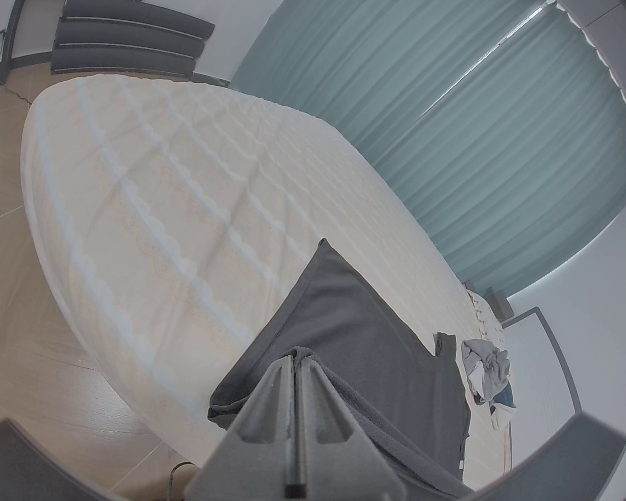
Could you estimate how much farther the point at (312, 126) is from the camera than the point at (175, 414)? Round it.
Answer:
28 inches
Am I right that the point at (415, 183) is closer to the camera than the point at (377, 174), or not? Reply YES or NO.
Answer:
NO
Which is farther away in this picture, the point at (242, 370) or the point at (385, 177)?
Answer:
the point at (385, 177)
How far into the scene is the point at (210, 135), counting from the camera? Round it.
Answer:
12 inches
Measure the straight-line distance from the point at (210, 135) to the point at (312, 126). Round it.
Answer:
25 inches
